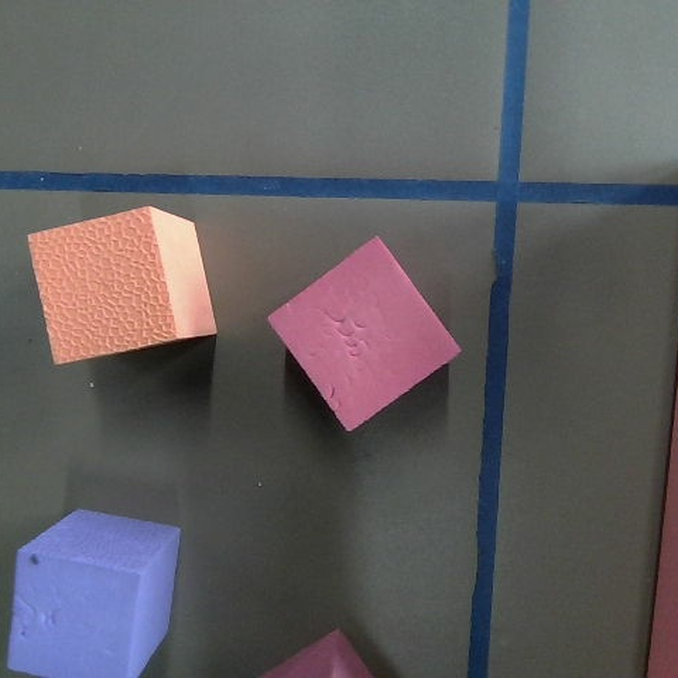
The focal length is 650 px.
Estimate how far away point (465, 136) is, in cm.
32.4
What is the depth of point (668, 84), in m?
0.311
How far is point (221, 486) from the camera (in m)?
0.350
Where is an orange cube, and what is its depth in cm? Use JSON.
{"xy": [119, 276], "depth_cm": 28.8}
